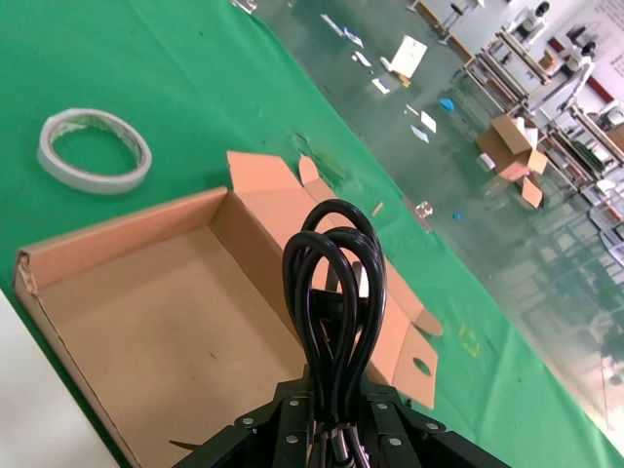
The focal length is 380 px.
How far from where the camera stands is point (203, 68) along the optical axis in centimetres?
54.7

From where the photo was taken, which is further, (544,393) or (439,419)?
(544,393)

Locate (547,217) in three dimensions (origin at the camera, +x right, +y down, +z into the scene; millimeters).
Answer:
(2859, -228, 4644)

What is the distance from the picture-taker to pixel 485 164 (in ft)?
13.42

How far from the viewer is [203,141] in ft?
1.51

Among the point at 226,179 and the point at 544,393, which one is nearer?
the point at 226,179

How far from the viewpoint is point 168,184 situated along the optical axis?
0.39 metres

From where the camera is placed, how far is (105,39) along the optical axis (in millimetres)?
459

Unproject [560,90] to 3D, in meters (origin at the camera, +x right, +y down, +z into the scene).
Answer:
(3.881, -2.310, 5.960)

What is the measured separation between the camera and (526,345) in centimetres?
65.6

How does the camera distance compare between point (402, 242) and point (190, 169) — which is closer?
point (190, 169)

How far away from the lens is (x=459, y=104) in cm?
503.3

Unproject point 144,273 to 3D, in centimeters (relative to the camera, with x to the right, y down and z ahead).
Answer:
(-14.2, 3.1, 31.9)

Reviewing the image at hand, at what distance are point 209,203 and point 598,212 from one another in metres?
7.25

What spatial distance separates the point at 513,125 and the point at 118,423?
4171 millimetres

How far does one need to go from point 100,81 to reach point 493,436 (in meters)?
0.62

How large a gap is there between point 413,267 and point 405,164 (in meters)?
2.56

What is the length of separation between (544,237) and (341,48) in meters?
3.03

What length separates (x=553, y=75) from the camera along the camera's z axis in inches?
233.51

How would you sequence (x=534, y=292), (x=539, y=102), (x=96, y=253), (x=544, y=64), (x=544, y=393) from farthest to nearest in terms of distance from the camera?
(x=539, y=102), (x=544, y=64), (x=534, y=292), (x=544, y=393), (x=96, y=253)

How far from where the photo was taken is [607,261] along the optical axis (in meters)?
5.36

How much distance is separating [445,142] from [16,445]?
4.11 metres

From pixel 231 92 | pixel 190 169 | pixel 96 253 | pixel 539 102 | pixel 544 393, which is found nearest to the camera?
pixel 96 253
